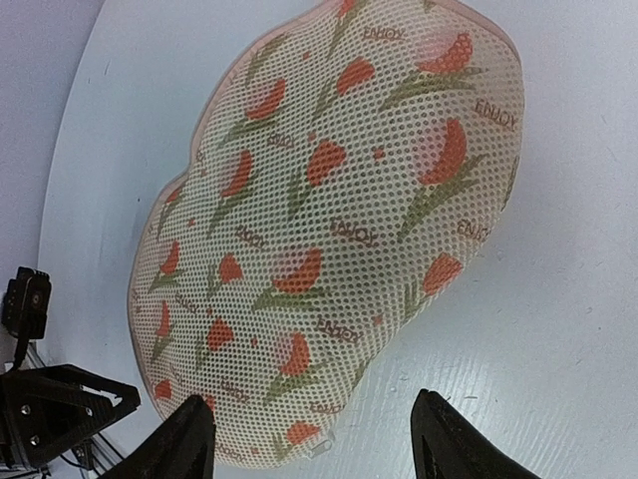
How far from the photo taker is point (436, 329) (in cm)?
18.1

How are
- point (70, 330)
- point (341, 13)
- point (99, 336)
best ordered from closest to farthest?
point (341, 13), point (99, 336), point (70, 330)

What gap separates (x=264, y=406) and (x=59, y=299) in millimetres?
445

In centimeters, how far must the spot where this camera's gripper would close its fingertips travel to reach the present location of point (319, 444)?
14.6

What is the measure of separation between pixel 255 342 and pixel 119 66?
1.417 feet

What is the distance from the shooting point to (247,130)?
0.600 ft

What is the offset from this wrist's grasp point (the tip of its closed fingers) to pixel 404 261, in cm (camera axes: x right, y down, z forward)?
(3.9, -4.2, 5.1)

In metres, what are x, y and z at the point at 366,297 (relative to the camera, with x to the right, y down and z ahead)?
(0.024, 0.026, 0.150)

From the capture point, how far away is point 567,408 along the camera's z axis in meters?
0.139

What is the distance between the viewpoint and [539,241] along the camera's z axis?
0.156 metres

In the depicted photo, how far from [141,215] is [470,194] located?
301mm

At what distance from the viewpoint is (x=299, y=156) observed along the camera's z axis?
0.531ft

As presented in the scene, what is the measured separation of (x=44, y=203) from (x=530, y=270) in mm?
697

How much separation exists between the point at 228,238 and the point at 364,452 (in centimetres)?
16.2

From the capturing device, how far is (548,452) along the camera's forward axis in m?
0.140

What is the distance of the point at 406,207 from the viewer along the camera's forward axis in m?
0.140

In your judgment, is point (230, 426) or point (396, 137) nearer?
point (396, 137)

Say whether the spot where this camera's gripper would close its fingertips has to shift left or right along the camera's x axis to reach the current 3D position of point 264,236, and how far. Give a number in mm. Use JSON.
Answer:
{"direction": "left", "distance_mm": 24}

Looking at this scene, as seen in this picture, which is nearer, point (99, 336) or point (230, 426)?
point (230, 426)

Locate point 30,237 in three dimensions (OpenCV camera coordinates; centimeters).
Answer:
(-51.6, -0.7, 48.0)

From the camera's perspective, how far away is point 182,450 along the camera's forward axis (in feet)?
0.236

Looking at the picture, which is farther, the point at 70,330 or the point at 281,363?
the point at 70,330

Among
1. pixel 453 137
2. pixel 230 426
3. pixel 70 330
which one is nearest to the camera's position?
pixel 453 137

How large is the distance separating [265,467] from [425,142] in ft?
0.671

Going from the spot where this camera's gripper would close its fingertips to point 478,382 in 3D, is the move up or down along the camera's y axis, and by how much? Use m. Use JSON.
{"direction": "down", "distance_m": 0.029}

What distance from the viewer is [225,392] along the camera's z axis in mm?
187

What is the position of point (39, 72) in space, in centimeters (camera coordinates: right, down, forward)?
(-48.5, -29.9, 42.2)
